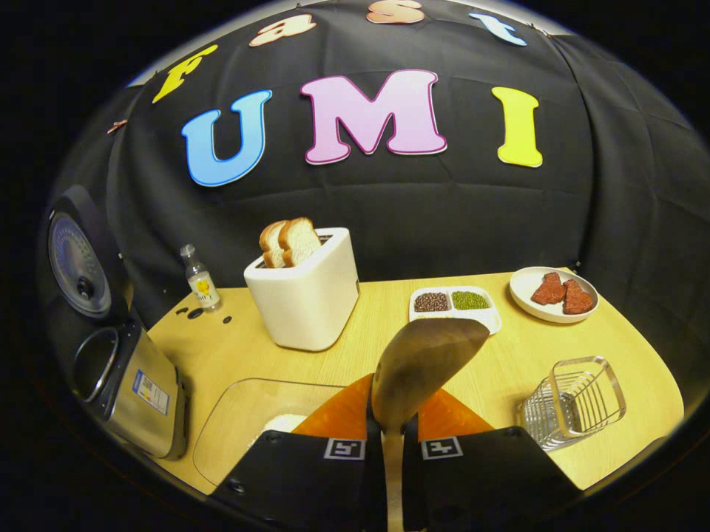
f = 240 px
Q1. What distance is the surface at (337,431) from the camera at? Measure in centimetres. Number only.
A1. 7.3

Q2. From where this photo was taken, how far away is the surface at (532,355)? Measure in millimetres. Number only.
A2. 259

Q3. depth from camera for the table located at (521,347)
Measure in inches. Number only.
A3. 11.0

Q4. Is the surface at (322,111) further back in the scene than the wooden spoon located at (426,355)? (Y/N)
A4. Y

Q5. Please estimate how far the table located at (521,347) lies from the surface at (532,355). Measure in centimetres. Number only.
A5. 2.5

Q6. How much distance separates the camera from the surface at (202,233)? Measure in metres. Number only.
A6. 0.617

